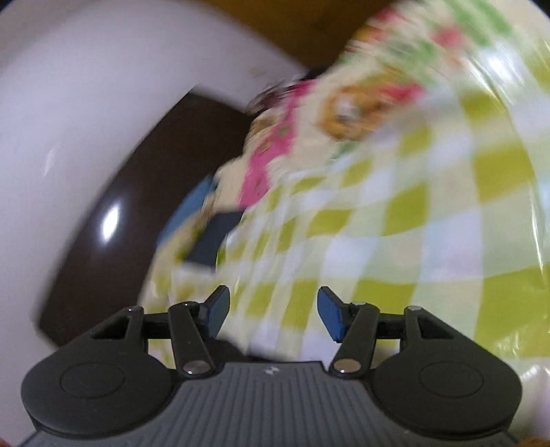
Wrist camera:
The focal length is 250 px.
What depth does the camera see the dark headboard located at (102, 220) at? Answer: 37.5 in, roughly.
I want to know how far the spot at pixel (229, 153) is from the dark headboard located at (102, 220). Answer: Approximately 27.2 in.
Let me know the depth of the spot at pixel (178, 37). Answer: Somewhere near 55.7 in.
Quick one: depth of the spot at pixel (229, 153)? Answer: That's 48.4 in.
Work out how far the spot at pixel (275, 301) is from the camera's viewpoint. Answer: The depth is 13.1 in.
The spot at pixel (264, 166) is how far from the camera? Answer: Depth: 29.1 in.
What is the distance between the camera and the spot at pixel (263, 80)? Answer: The depth is 65.7 in.
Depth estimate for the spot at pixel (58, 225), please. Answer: Looks like 35.5 in.
